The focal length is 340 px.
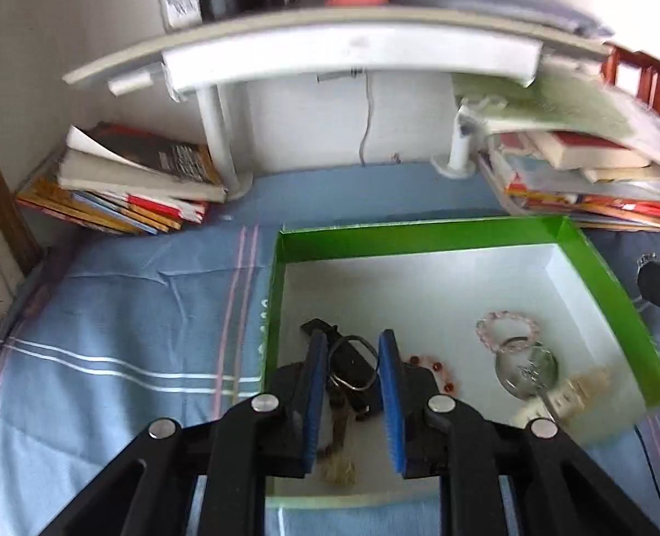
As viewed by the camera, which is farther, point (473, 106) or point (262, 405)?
point (473, 106)

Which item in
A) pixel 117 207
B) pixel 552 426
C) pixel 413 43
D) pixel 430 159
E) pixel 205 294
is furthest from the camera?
pixel 430 159

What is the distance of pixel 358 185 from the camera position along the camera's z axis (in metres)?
0.469

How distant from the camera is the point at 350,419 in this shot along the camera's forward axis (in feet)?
0.742

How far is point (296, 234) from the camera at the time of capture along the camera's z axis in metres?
0.272

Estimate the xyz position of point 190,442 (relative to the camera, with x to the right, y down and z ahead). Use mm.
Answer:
(-35, 44, 71)

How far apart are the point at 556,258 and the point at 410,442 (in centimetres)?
30.6

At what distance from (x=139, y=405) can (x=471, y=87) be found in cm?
42.5

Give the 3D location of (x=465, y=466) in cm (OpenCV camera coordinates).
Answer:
(2.6, 4.0, 5.5)

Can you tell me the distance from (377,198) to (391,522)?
37.6 cm

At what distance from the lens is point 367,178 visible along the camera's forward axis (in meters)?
0.485

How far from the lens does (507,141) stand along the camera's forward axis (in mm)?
322

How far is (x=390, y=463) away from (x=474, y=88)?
0.336m

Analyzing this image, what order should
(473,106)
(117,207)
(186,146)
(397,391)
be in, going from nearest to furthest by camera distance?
(397,391) < (473,106) < (117,207) < (186,146)

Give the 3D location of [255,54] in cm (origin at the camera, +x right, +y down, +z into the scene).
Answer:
(-4.5, -12.4, 16.7)

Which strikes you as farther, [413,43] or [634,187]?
[634,187]

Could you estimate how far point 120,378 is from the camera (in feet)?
0.824

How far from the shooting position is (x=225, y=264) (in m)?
0.355

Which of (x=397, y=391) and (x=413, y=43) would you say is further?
(x=413, y=43)

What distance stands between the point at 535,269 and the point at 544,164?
0.117m

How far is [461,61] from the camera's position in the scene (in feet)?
0.565

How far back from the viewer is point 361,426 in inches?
8.76

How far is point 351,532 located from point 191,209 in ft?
1.245
